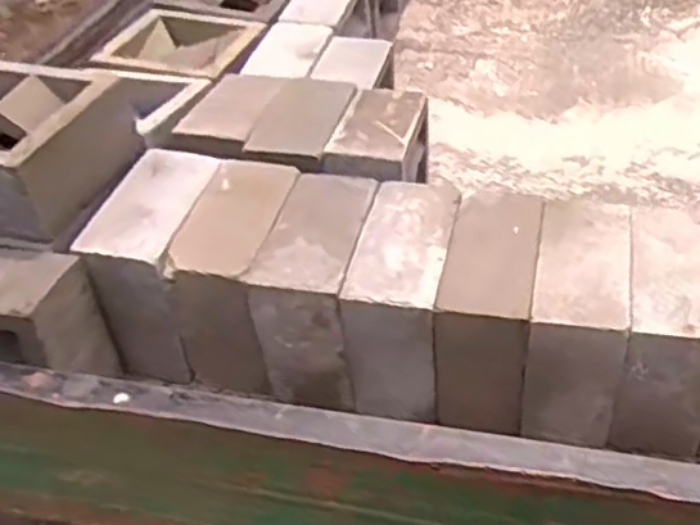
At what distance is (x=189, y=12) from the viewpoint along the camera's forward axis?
53.71 inches

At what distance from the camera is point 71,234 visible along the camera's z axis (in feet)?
2.989

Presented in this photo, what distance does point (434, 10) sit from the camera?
173.4 cm

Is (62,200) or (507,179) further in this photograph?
(507,179)

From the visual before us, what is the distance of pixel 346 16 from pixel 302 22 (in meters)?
0.088

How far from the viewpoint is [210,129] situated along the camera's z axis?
1.065m

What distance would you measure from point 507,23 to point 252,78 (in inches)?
29.21

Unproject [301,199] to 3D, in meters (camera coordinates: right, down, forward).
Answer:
(-0.054, -0.073, 0.945)

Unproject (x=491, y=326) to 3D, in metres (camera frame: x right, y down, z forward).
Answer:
(0.143, 0.065, 0.793)

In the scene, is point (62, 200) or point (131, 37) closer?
point (62, 200)

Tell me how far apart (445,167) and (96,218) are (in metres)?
0.618

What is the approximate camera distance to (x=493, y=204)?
0.898 metres

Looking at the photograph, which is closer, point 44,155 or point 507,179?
point 44,155

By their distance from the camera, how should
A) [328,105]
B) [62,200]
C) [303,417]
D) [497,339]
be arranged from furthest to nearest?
[328,105]
[62,200]
[497,339]
[303,417]

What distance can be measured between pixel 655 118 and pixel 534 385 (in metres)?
0.761

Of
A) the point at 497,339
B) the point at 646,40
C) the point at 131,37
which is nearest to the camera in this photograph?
the point at 497,339

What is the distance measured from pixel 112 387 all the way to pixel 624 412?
0.518 metres

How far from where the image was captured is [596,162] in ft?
4.364

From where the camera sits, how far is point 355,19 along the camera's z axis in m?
1.408

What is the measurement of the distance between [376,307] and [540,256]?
0.183 meters

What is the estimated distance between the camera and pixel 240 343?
92.9 cm

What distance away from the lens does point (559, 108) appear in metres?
1.449

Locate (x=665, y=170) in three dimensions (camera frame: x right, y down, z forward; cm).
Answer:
(53.6, -15.8, 130.1)
